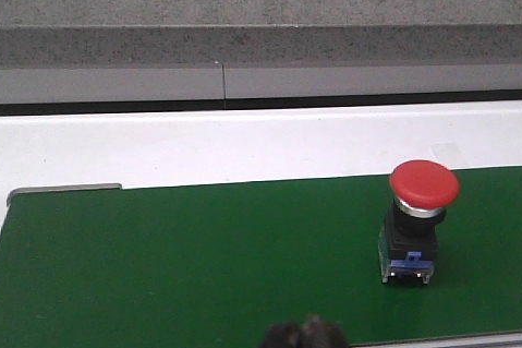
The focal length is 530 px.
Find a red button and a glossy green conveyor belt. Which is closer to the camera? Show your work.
Red button: pixel (424, 183), depth: about 29.6 cm
Glossy green conveyor belt: pixel (167, 275), depth: about 33.9 cm
Compare the depths: 29.6 < 33.9
Answer: red button
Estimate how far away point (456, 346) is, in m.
0.316
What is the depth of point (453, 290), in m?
0.336
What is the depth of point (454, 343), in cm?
31.4
